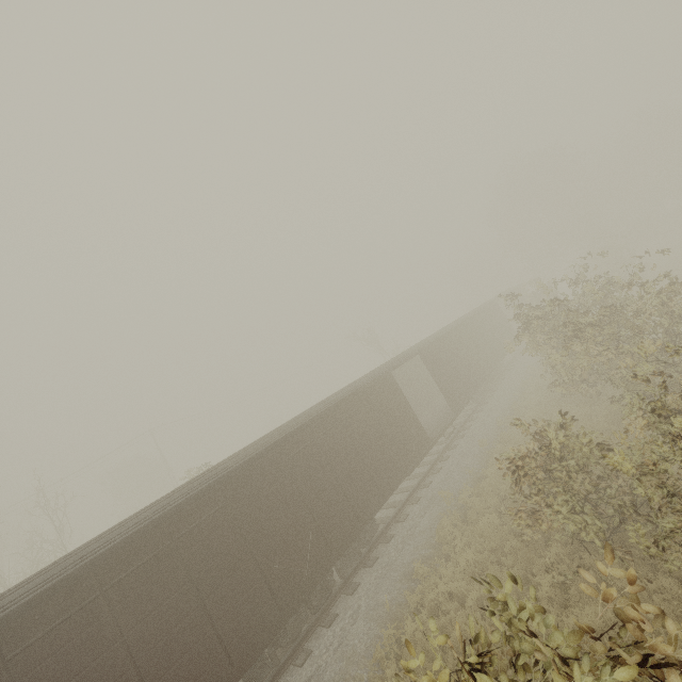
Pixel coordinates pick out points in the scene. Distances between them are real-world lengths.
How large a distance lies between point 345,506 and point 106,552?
6.08 m

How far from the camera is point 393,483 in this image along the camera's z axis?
39.3 feet

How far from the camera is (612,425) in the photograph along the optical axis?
11.3 metres

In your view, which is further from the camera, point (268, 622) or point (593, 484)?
point (268, 622)

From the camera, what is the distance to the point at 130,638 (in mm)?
6199

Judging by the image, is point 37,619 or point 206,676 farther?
point 206,676

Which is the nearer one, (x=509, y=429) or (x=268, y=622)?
(x=268, y=622)

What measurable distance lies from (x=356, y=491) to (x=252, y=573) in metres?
3.91

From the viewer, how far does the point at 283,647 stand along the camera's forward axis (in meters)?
8.52

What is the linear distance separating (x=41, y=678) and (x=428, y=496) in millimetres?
11020

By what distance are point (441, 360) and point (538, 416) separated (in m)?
5.06

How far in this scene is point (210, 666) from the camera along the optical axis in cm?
673

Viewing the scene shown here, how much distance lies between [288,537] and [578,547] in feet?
21.9

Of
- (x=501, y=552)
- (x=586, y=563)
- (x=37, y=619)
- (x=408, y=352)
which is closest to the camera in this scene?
(x=37, y=619)

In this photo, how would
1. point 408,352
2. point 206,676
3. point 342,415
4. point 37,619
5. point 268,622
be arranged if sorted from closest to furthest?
point 37,619 → point 206,676 → point 268,622 → point 342,415 → point 408,352

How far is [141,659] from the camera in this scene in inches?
243

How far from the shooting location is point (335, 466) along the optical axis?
10.7 metres

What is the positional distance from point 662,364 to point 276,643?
12.4 meters

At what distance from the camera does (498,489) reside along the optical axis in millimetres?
11734
